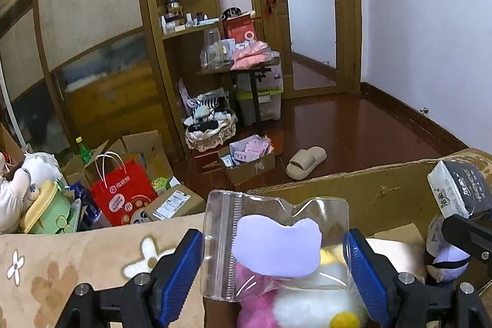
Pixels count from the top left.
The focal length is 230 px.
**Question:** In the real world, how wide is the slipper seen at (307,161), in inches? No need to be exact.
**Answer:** Around 5 in, I'd say.

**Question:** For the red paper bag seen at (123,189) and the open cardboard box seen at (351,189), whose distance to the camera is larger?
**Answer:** The red paper bag, by depth.

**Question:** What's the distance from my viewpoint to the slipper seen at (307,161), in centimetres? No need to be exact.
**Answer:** Its depth is about 103 cm.

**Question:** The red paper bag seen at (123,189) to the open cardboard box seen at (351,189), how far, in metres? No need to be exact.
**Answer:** It comes to 0.80 m.

